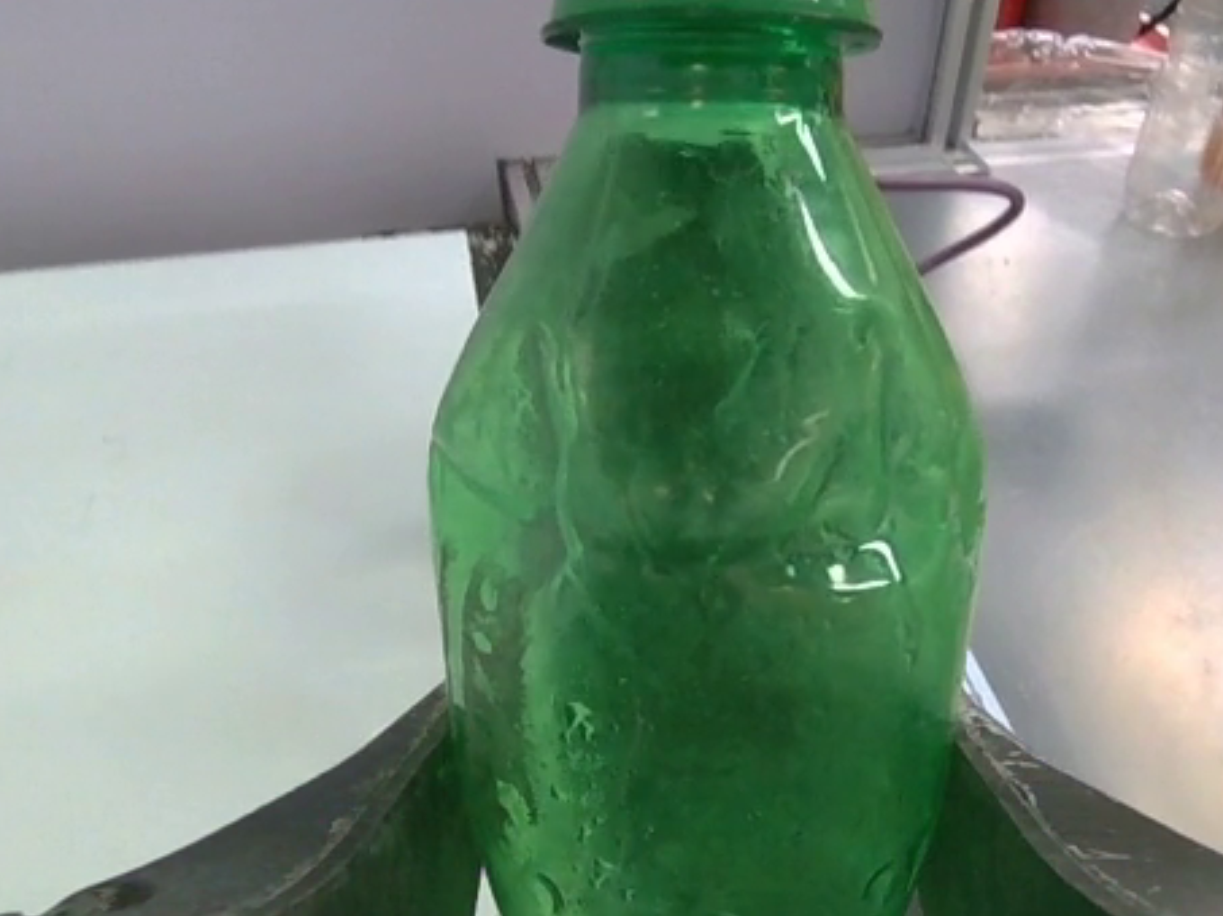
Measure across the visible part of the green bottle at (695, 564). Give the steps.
Real size ~ 5.5 cm
Opposite edges: (438, 564), (975, 564)
Apparent size = 975 - 438 = 537 px
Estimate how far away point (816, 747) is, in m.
0.102
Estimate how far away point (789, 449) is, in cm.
9.3
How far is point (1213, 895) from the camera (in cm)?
7.5
